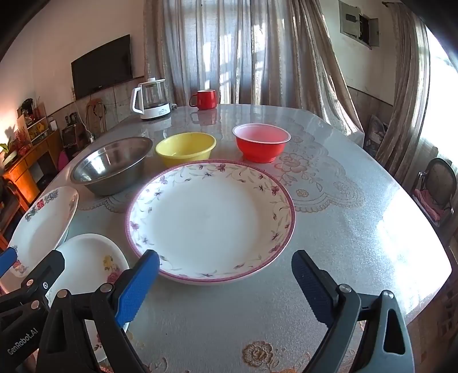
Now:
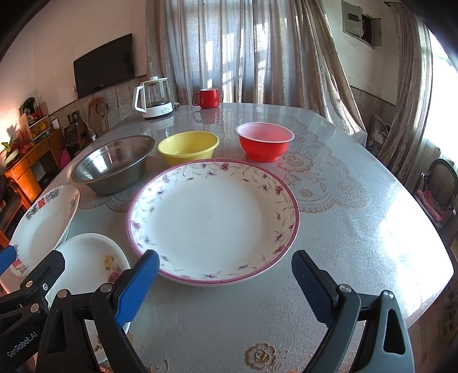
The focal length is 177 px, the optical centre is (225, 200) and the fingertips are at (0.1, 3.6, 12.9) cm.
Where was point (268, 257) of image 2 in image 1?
[264, 256]
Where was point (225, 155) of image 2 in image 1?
[222, 156]
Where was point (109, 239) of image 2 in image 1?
[108, 239]
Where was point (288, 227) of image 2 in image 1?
[284, 227]
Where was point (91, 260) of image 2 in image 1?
[90, 260]
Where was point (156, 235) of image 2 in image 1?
[154, 236]
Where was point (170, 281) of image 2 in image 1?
[169, 281]
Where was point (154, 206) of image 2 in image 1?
[152, 207]
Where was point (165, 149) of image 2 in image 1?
[163, 151]
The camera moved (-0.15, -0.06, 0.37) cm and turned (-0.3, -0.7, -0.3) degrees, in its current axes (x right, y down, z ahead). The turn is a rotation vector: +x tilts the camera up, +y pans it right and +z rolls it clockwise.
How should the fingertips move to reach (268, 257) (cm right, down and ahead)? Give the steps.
Same point in image 1: (264, 256)
Lens distortion: small
Without the rotation = (264, 256) rotated by (0.3, 0.7, 0.3) degrees = (266, 255)
Parallax in x = 266 − 268 = -2 px, too small to triangulate
Depth by eye ≈ 16.4 cm
Right of the camera ≈ 4.2 cm
Down from the camera ≈ 5.6 cm
From the fingertips = (right, down, depth) − fingertips = (4.2, 5.6, 16.4) − (0.1, 3.6, 12.9) = (4.1, 2.0, 3.5) cm
Would the fingertips close on that exact spot? no
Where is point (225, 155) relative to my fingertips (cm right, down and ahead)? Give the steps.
Same point in image 1: (222, 156)
Lens distortion: small
Without the rotation = (222, 156) rotated by (0.3, 0.7, 0.3) degrees = (224, 155)
Parallax in x = 224 − 225 = -1 px, too small to triangulate
Depth by eye ≈ 35.3 cm
Right of the camera ≈ 0.2 cm
Down from the camera ≈ -9.0 cm
From the fingertips = (right, down, depth) − fingertips = (0.2, -9.0, 35.3) − (0.1, 3.6, 12.9) = (0.1, -12.6, 22.4) cm
Would the fingertips close on that exact spot? no
